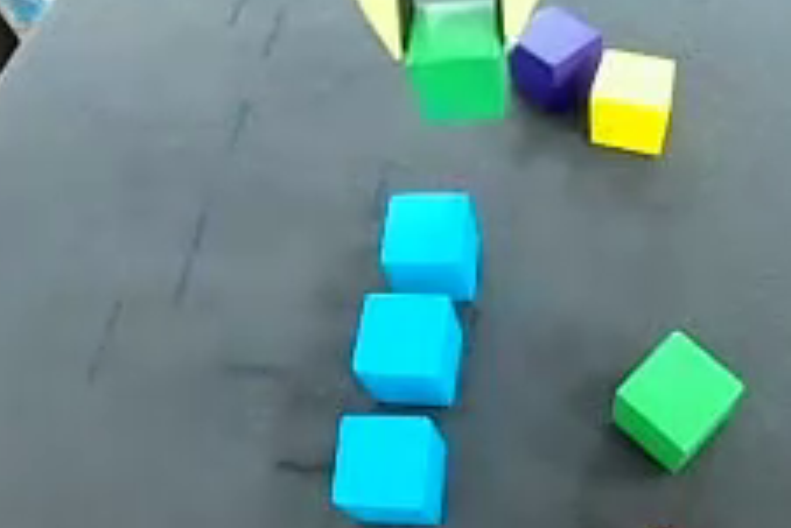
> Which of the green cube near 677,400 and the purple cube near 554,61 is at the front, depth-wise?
green cube
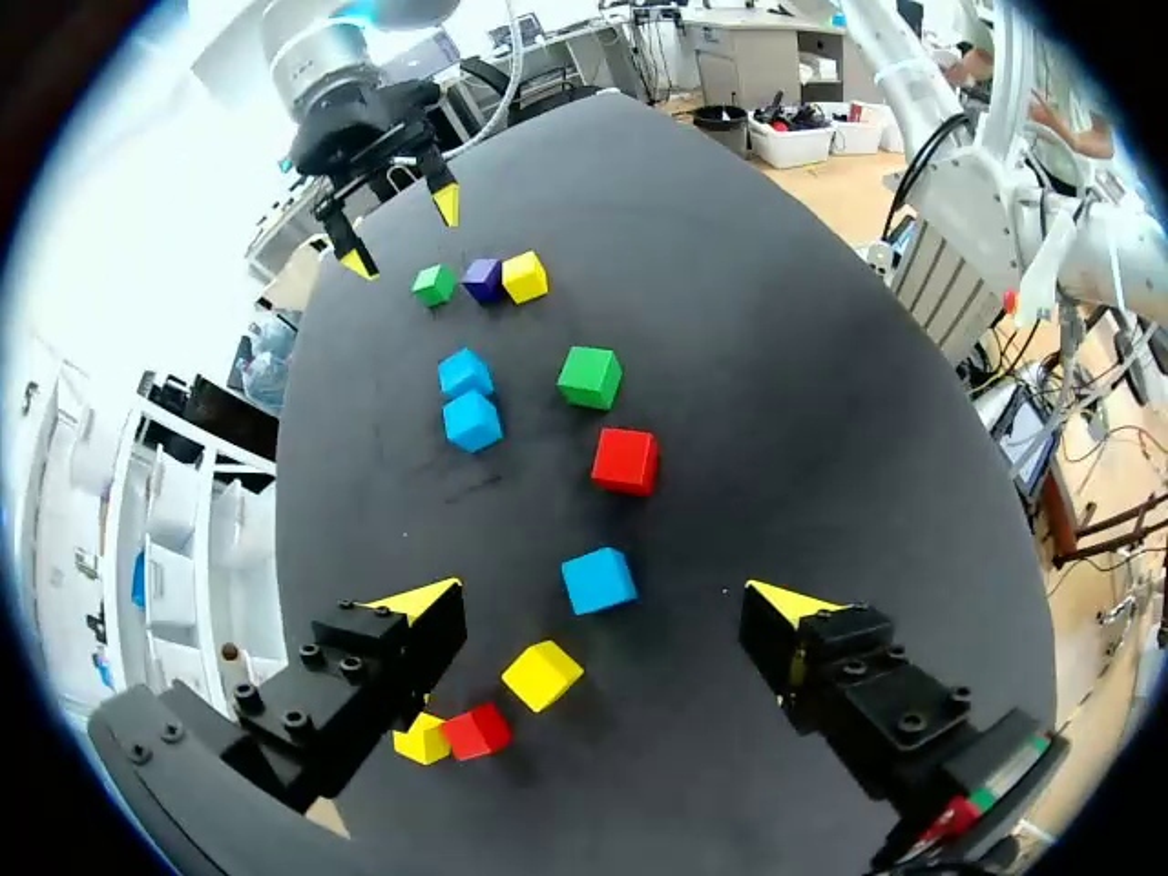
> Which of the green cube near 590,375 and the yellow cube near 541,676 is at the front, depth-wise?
yellow cube
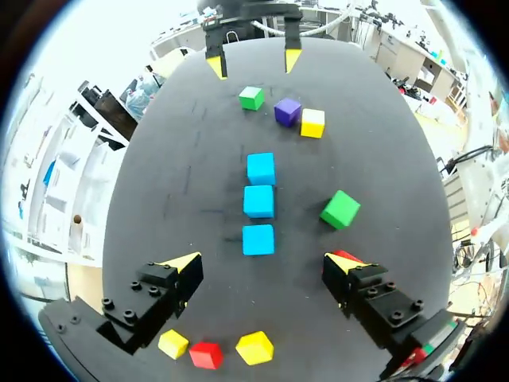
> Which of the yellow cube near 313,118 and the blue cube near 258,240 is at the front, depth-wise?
blue cube
